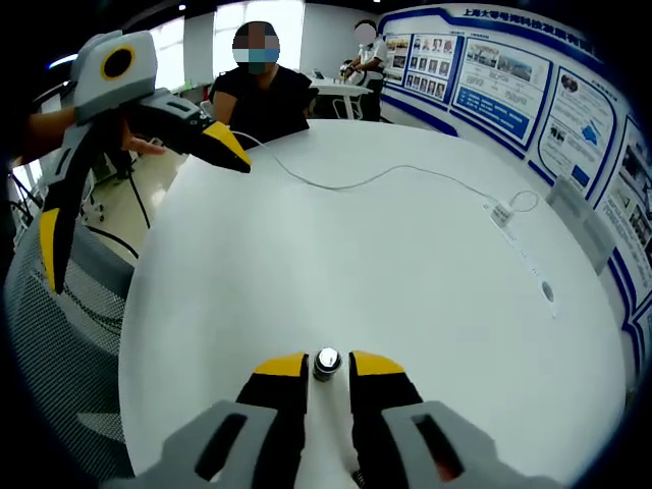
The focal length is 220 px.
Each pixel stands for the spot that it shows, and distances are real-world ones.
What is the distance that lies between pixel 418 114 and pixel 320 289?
11.238ft

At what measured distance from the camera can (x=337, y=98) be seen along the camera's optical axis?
1.77 meters

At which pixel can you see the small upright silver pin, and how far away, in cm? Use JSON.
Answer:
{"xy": [327, 360], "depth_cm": 10.7}

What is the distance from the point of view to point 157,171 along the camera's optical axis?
73.05 inches

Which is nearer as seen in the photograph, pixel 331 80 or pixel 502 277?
pixel 502 277

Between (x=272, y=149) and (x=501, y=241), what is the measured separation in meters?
0.48

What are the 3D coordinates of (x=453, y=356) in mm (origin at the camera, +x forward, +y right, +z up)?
(162, 117, -98)

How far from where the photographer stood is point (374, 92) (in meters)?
1.84

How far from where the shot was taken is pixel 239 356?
0.15 meters

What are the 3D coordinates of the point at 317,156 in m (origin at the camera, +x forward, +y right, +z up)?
(0.390, -0.024, 0.187)

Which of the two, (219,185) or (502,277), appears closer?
(502,277)

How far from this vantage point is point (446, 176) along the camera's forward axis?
0.40m

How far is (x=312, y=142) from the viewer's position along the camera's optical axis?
44.1 centimetres

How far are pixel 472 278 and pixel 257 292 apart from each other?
248 mm

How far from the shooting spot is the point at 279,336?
0.17 m

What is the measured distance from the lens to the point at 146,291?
0.17m

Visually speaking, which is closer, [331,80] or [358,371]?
[358,371]

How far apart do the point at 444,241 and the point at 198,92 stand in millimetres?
4656
